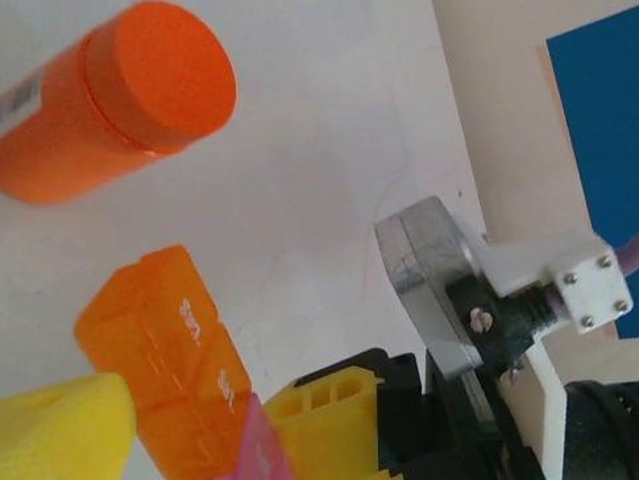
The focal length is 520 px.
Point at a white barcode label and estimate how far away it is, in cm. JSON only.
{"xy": [16, 107], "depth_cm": 19.4}
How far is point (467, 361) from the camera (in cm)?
14.7
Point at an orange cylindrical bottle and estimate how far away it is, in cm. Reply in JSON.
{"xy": [141, 87], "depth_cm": 16.8}
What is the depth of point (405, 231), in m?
0.151
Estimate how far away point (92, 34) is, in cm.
17.5
